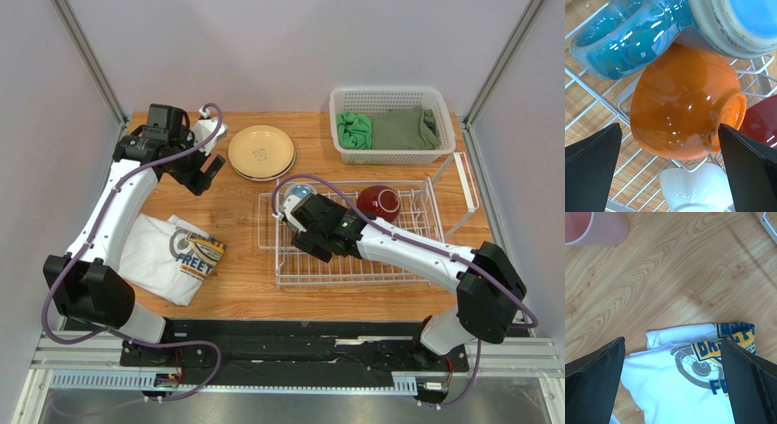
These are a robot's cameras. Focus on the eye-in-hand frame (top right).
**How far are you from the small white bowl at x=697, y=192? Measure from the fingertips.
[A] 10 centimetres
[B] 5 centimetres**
A

